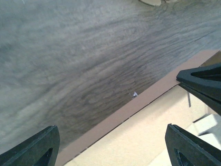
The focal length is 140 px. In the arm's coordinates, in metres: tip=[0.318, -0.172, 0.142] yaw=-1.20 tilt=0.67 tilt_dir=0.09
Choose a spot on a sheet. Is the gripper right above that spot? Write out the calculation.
Sheet: pixel (148, 138)
Spot straight below the gripper: (95, 121)
Error right in the picture ≈ 0.090 m
Error up in the picture ≈ -0.030 m
Picture right, in the arm's axes = (cos(yaw), sin(yaw)) = (cos(-1.20), sin(-1.20)) = (0.362, -0.932)
Picture up, in the arm's axes = (-sin(yaw), cos(yaw)) = (0.932, 0.362)
Move = error right · picture right + error up · picture up = 0.090 · (0.362, -0.932) + (-0.030) · (0.932, 0.362) = (0.005, -0.095) m
Target = tip + move = (0.318, -0.172) + (0.005, -0.095) = (0.323, -0.267) m
Distance to move = √(0.005² + (-0.095)²) = 0.095 m
Lined up (within 0.02 m)? 0.095 ≥ 0.02, so no
